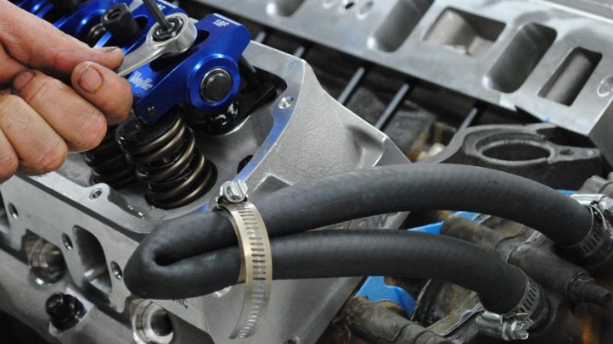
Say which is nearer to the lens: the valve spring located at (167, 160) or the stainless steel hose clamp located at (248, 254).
stainless steel hose clamp
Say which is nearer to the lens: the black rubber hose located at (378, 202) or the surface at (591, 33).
black rubber hose located at (378, 202)
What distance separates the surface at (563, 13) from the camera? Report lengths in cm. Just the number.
78.1
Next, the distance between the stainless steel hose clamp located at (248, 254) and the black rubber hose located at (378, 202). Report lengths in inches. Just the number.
2.4
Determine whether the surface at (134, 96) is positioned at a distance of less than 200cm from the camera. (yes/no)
yes
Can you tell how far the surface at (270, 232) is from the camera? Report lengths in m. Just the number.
0.585
